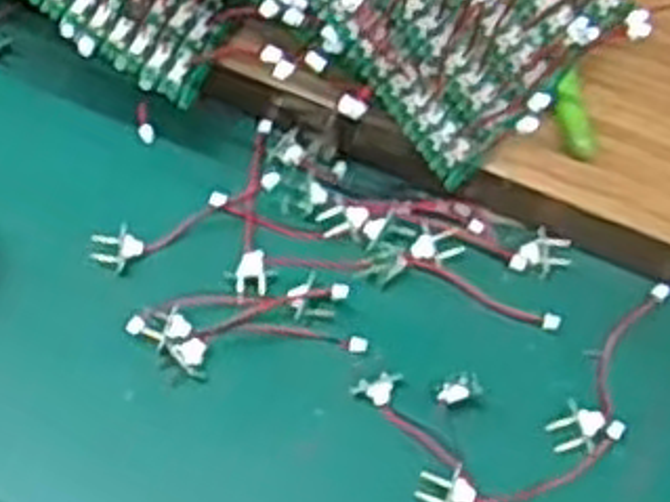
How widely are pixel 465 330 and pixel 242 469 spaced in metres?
0.082

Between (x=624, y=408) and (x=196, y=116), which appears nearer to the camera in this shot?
(x=624, y=408)

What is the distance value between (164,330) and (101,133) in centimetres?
8.2

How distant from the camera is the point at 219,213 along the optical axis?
43.5cm

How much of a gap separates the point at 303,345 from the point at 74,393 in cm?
7.3

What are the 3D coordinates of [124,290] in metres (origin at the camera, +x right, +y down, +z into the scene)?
(-0.068, 0.013, 0.423)

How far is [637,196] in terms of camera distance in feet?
1.368

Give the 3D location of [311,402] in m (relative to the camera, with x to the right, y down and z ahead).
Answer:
(-0.007, 0.046, 0.405)

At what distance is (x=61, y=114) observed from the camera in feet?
1.508

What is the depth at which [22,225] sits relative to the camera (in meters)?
0.439

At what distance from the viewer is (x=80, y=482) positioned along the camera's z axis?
1.311 ft

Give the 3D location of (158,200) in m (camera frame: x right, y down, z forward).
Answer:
(-0.059, -0.017, 0.438)

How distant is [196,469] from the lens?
0.397 metres

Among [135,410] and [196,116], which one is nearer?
[135,410]

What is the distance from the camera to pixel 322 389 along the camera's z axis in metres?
0.407

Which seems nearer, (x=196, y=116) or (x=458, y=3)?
(x=458, y=3)

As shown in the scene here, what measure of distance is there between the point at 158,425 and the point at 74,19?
0.128 m

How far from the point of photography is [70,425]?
0.407 metres

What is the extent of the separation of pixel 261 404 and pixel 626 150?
140 mm

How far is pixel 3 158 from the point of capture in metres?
0.452

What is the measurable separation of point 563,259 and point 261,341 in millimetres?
100
